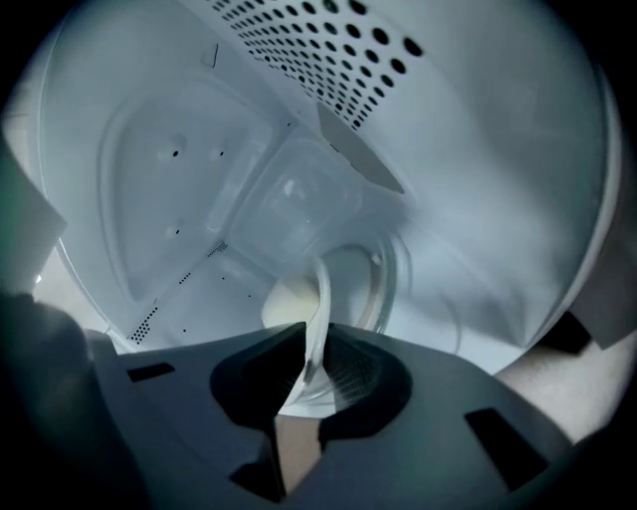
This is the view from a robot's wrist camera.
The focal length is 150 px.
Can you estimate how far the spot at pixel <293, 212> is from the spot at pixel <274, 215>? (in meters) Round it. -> 0.04 m
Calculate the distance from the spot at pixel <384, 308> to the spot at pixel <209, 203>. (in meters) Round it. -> 0.26 m
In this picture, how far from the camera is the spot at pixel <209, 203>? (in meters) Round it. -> 0.19 m
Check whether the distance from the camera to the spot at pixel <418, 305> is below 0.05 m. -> No
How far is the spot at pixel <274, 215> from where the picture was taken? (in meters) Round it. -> 0.29 m
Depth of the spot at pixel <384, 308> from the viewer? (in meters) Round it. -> 0.10 m
